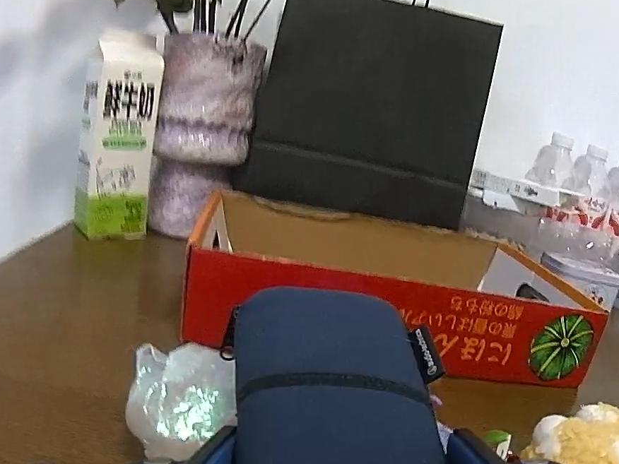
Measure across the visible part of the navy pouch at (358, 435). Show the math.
Actual span ≈ 5.6 cm
Endpoints: (234, 435), (439, 435)
Apparent span = 439 - 234 = 205 px
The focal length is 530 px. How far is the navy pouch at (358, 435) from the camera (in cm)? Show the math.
Distance = focal length · actual span / apparent span = 530 · 5.6 / 205 = 14.5 cm
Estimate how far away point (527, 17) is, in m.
0.65
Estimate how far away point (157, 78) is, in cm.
51.8
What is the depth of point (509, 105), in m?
0.69
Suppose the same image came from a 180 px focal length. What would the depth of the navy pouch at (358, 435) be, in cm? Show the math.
Distance = focal length · actual span / apparent span = 180 · 5.6 / 205 = 4.9 cm
